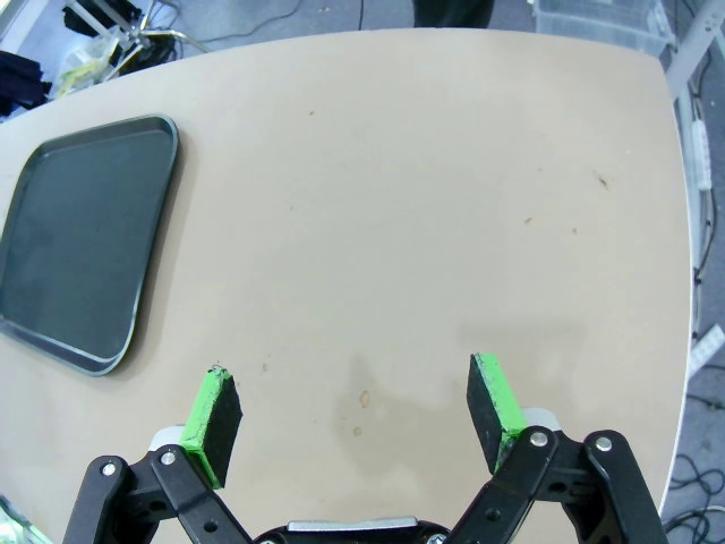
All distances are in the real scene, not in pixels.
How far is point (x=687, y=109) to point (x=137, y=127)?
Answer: 157.0 cm.
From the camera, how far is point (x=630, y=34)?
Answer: 99.9 cm.
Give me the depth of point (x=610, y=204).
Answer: 24.7 cm.
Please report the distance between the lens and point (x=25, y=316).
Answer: 37.5 cm.
